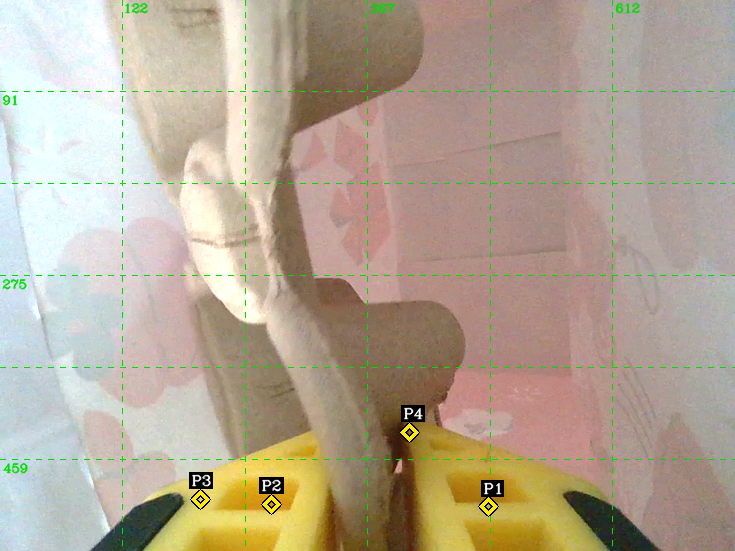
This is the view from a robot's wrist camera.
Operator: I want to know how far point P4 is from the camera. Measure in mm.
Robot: Roughly 85 mm
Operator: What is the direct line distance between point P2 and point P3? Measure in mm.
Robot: Roughly 12 mm
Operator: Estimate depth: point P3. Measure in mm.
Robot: Roughly 63 mm
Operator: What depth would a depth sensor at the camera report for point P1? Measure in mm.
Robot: Roughly 61 mm
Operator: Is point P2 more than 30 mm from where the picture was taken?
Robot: Yes
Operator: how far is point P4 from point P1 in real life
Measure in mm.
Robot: Roughly 26 mm
